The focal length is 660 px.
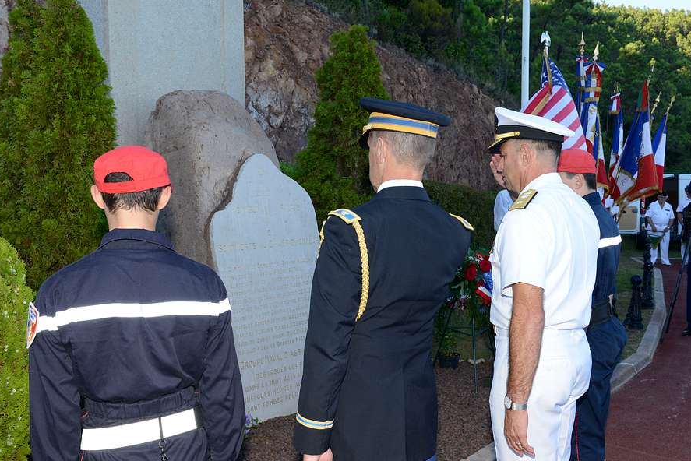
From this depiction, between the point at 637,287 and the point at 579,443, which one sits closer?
the point at 579,443

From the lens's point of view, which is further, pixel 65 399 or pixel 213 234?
pixel 213 234

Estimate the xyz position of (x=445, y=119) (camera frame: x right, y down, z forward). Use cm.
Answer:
(45, -50, 299)

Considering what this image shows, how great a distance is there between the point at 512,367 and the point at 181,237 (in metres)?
3.27

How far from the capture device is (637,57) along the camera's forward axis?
157 ft

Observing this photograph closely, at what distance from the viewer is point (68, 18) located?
525 centimetres

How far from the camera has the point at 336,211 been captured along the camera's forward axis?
262 cm

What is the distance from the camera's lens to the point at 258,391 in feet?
17.5

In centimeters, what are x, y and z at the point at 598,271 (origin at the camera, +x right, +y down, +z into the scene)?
(168, 27, 438)

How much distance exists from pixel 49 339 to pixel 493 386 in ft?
6.43

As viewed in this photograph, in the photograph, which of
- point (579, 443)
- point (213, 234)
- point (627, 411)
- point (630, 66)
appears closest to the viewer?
point (579, 443)

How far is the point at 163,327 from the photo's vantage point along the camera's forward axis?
7.51ft

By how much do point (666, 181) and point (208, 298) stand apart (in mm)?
27088

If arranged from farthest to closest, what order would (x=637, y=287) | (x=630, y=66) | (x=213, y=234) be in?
(x=630, y=66), (x=637, y=287), (x=213, y=234)

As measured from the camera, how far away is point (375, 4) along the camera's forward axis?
25941 millimetres

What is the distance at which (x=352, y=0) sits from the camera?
25425 millimetres

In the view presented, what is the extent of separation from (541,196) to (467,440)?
3043 millimetres

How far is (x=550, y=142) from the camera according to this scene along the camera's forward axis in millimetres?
3246

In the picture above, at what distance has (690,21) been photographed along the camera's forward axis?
214ft

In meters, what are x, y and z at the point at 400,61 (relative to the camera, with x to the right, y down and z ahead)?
(2.00, -6.22, 24.45)

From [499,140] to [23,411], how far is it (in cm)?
297

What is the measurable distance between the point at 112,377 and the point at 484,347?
6.85 m

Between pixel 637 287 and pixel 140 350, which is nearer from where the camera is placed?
pixel 140 350
